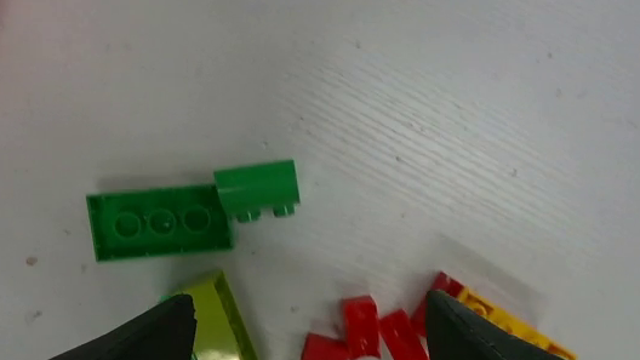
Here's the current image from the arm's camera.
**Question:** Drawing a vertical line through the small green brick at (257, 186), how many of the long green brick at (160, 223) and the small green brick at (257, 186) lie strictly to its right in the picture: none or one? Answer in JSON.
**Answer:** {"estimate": "none"}

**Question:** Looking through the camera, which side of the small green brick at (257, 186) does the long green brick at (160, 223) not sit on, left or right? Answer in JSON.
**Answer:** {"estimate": "right"}

